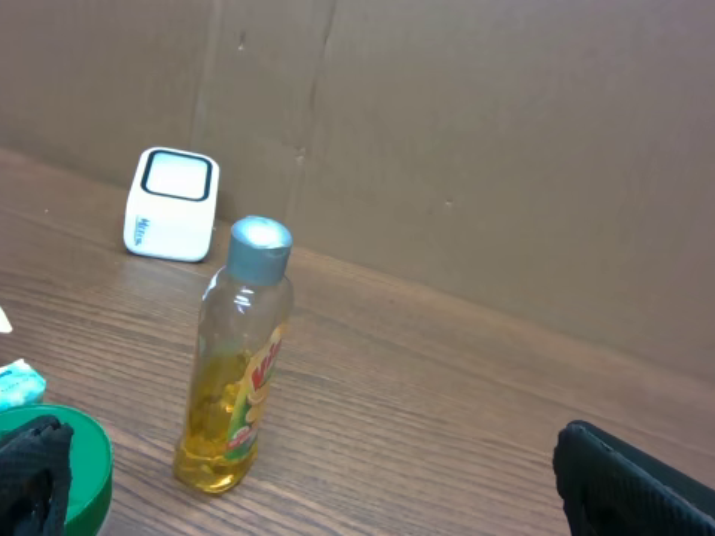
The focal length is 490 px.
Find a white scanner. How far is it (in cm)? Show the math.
Pixel: (170, 204)
Edge pixels: (127, 197), (215, 211)
Apparent size = sqrt((215 - 127)**2 + (211 - 197)**2) = 89 px
Physical size ~ 9.0 cm
Distance = focal length * physical size / apparent size = 490 * 9.0 / 89 = 49.6 cm
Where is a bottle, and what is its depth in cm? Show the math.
Pixel: (237, 358)
Edge pixels: (197, 345), (274, 364)
Apparent size = sqrt((274 - 197)**2 + (364 - 345)**2) = 79 px
Physical size ~ 4.1 cm
Distance = focal length * physical size / apparent size = 490 * 4.1 / 79 = 25.4 cm
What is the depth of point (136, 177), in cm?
52.0
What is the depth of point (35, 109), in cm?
67.3
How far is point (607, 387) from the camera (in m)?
0.515
